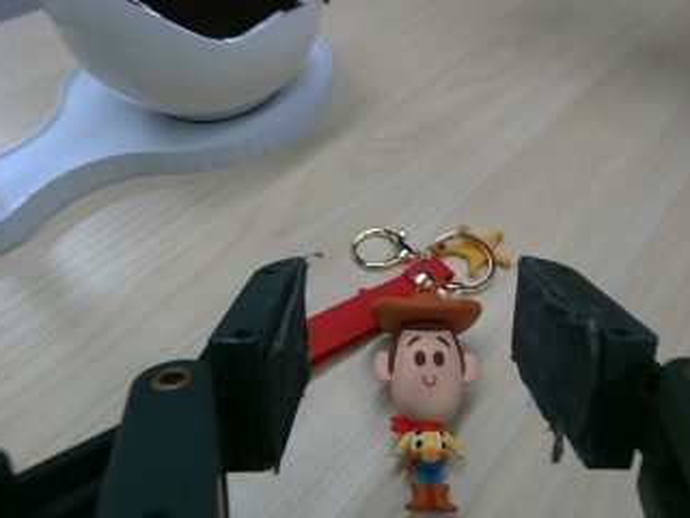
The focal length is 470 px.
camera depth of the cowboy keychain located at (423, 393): 15.0 cm
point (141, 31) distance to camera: 20.4 cm
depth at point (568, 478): 15.0 cm
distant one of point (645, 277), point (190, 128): point (190, 128)
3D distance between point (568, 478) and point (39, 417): 18.8 cm
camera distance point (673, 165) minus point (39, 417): 6.6 cm
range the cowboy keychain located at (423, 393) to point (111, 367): 12.3 cm
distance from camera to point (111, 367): 18.9 cm
